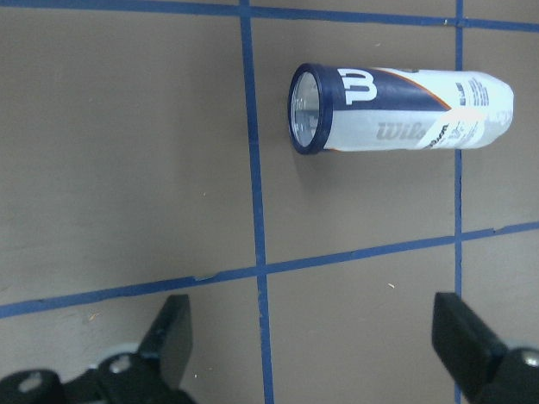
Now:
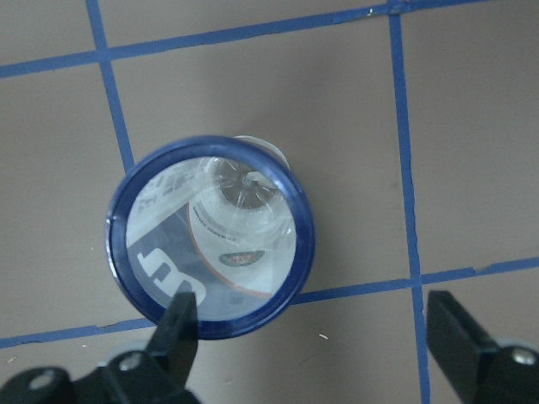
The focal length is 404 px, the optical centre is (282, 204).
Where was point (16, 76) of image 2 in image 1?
[155, 13]
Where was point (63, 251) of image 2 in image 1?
[172, 197]
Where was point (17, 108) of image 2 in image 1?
[150, 45]
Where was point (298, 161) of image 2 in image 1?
hidden
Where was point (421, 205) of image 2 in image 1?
[465, 176]
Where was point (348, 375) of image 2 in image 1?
[405, 321]
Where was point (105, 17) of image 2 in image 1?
out of view
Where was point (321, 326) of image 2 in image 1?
[389, 276]
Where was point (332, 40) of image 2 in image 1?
[419, 37]
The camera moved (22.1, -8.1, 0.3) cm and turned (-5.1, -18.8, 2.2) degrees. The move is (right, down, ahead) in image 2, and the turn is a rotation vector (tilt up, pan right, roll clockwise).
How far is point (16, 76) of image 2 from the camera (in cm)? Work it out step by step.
Match in image 1: (155, 13)
Lens distortion: small
Corrected for the turn = (155, 13) rotated by (5.1, 18.8, -2.2) degrees = (281, -20)
Shift in x = 281 - 16 = 265 px
Pixels from centre = 281 - 282 = -1 px
Depth = (focal length * move right - pixels from centre * move ahead) / shift = (404 * 22.1 - (-1) * 0.3) / 265 = (8928.4 - (-0.3)) / 265 = 8928.7 / 265 = 33.7 cm
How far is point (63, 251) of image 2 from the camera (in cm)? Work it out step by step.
Match in image 1: (172, 197)
Lens distortion: small
Corrected for the turn = (172, 197) rotated by (5.1, 18.8, -2.2) degrees = (306, 163)
Shift in x = 306 - 63 = 243 px
Pixels from centre = 306 - 282 = 24 px
Depth = (focal length * move right - pixels from centre * move ahead) / shift = (404 * 22.1 - 24 * 0.3) / 243 = (8928.4 - 7.2) / 243 = 8921.2 / 243 = 36.7 cm
